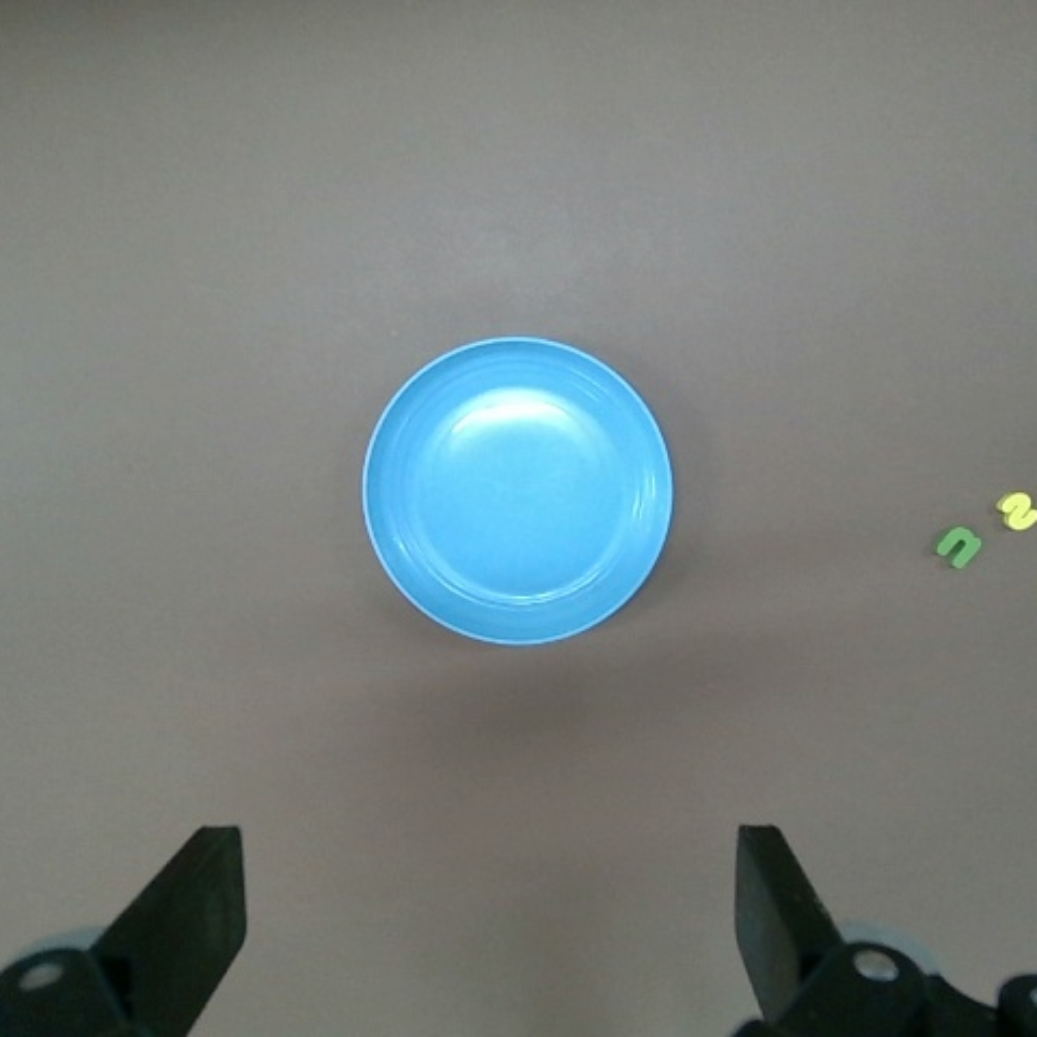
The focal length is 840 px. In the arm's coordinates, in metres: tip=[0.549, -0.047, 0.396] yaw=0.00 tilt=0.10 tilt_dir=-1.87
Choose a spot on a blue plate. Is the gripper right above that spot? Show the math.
Blue plate: at (519, 489)
Where the gripper would land: (546, 513)
Error right in the image ≈ -0.017 m
Error up in the image ≈ 0.016 m
Image right, in the arm's axes = (cos(yaw), sin(yaw)) = (cos(0.00), sin(0.00)) = (1.000, 0.000)
Image up, in the arm's axes = (-sin(yaw), cos(yaw)) = (0.000, 1.000)
Move = error right × image right + error up × image up = -0.017 × (1.000, 0.000) + 0.016 × (0.000, 1.000) = (-0.017, 0.016) m
Target = tip + move = (0.549, -0.047) + (-0.017, 0.016) = (0.532, -0.031) m
Distance to move = √((-0.017)² + 0.016²) = 0.023 m
Lined up (within 0.02 m)? 0.023 ≥ 0.02, so no
